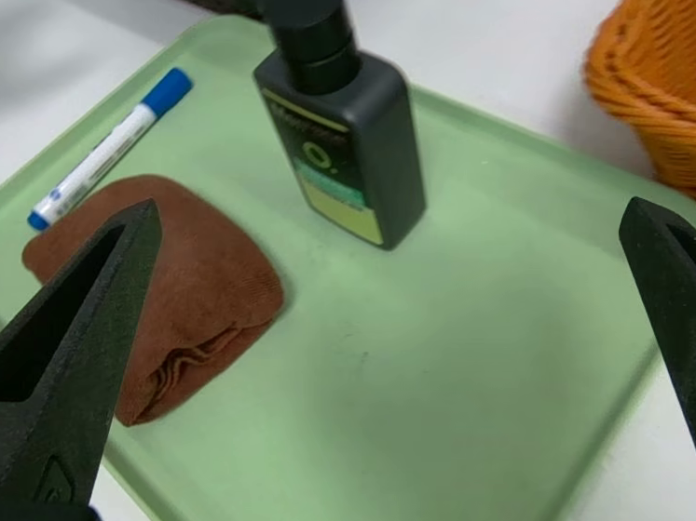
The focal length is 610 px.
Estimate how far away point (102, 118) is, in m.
0.430
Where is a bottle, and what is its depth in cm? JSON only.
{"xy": [334, 89], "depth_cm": 24.3}
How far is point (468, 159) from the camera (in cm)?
34.7
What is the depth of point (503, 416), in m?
0.263
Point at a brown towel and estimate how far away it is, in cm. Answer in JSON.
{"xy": [213, 299], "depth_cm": 27.7}
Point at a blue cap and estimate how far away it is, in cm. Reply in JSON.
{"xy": [168, 92], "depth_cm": 41.7}
